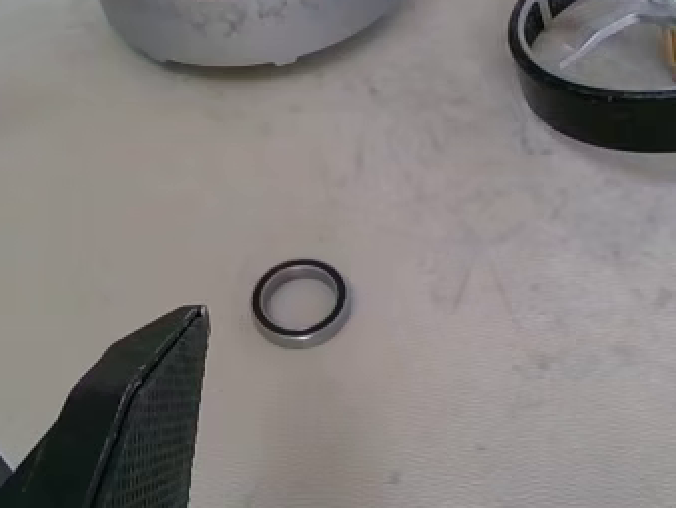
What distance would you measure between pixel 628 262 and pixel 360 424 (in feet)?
0.219

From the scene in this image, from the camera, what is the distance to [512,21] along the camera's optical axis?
194 mm

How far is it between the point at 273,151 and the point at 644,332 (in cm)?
9.8

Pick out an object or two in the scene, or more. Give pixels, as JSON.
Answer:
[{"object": "small ring", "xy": [299, 302]}]

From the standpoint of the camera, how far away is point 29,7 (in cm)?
24.9

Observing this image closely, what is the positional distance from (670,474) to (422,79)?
0.119m

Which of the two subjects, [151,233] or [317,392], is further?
[151,233]

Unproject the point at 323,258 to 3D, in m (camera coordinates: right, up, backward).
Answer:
(-0.003, -0.001, -0.176)

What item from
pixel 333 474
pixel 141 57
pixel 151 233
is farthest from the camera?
pixel 141 57

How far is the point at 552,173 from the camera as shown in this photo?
0.183 m

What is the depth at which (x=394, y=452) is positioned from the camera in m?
0.146

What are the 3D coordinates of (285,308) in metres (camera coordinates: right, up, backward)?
(-0.010, -0.011, -0.168)

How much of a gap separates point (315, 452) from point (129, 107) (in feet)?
0.376

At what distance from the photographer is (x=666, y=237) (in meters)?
0.167

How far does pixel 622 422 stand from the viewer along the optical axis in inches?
5.63

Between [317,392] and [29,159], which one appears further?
[29,159]

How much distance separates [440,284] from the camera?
0.549 ft

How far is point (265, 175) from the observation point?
0.636 ft
